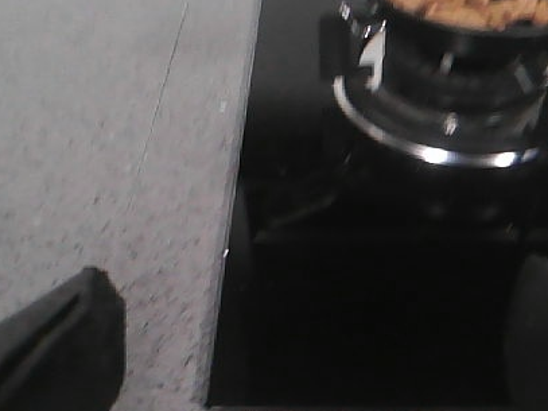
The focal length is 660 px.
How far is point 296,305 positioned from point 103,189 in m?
0.146

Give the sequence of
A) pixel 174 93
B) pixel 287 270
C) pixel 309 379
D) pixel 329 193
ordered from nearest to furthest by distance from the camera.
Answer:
pixel 309 379 → pixel 287 270 → pixel 329 193 → pixel 174 93

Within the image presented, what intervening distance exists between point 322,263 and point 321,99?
14.0 centimetres

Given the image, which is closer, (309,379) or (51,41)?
(309,379)

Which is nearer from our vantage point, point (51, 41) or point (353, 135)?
point (353, 135)

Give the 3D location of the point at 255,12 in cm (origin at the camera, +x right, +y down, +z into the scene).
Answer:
(-1.5, -15.5, 53.0)

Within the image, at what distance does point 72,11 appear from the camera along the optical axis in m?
0.546

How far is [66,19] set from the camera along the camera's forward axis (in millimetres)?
537

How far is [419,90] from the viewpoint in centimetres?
40.5

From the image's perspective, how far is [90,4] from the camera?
21.71 inches

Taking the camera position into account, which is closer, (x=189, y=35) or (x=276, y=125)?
(x=276, y=125)

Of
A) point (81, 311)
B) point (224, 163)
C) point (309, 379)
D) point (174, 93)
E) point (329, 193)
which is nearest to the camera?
point (81, 311)

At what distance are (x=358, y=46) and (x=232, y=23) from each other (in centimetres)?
13.7

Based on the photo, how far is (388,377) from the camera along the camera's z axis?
0.994ft

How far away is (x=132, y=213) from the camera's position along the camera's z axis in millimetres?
390

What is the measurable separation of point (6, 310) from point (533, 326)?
307 mm

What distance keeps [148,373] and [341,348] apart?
0.298ft

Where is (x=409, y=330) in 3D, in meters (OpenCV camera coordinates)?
(0.066, 0.061, 0.318)

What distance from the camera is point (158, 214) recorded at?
38.8 centimetres

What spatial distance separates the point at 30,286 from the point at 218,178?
11.8 centimetres

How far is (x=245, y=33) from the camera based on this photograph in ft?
1.675

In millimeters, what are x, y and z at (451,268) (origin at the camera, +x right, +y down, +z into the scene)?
(93, 33, 340)

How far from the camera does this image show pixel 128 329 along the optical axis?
1.109 feet
